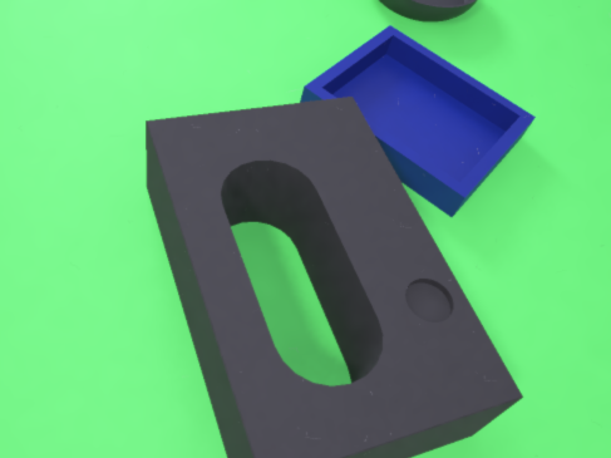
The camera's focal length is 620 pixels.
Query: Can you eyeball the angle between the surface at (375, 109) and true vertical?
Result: 90°
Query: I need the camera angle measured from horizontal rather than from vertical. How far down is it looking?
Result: 52°
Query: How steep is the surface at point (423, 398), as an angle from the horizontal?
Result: 0°
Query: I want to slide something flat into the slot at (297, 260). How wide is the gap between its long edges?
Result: 2 inches
